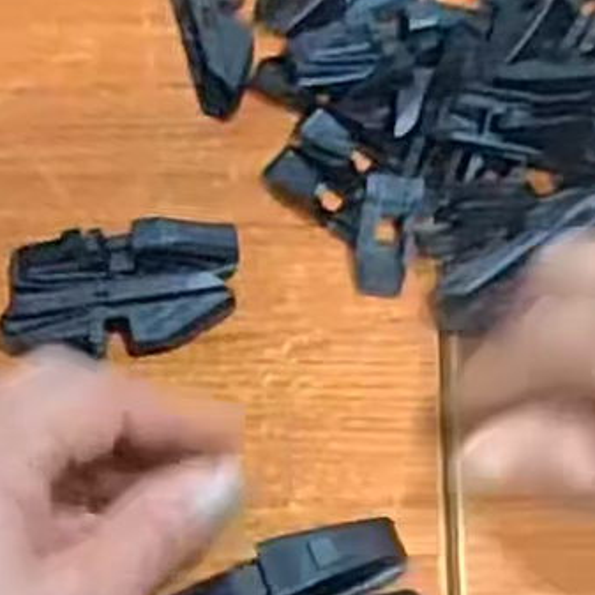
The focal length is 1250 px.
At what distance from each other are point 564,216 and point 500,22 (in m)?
0.08

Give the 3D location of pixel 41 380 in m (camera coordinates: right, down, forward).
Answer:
(-0.066, 0.022, 0.331)

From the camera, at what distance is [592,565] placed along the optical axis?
374mm

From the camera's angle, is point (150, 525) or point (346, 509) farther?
point (346, 509)

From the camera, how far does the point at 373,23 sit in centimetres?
46.1

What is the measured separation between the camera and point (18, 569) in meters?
0.29

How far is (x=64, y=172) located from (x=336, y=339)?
12.0 centimetres

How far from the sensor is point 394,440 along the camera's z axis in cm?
39.8

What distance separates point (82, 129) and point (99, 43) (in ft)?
0.13

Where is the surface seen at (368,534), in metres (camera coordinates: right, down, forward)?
(0.021, 0.071, 0.372)

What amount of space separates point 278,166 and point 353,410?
0.10 m

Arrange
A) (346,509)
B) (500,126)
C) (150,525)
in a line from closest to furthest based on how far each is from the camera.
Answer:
(150,525), (346,509), (500,126)

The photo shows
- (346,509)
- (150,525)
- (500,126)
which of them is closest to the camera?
(150,525)

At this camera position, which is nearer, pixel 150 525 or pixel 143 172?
pixel 150 525

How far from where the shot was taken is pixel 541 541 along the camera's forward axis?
0.38 m

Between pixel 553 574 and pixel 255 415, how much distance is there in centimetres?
10.9

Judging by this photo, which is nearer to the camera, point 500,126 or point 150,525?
point 150,525

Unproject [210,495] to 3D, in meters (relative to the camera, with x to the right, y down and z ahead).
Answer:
(-0.023, 0.053, 0.333)

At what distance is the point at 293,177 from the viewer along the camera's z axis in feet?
1.47

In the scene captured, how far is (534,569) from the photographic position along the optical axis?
0.37 meters

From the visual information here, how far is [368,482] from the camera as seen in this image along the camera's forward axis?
39.1 centimetres

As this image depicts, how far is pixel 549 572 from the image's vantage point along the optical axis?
373 millimetres

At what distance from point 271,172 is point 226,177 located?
0.02 meters
